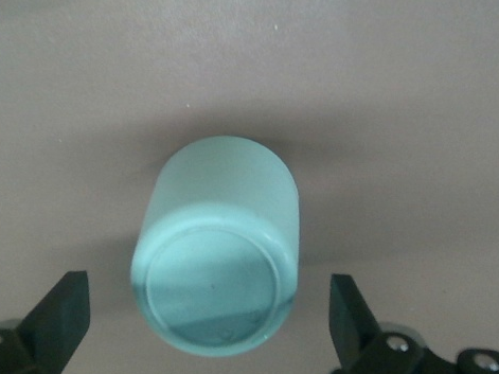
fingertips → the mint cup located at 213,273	35 mm
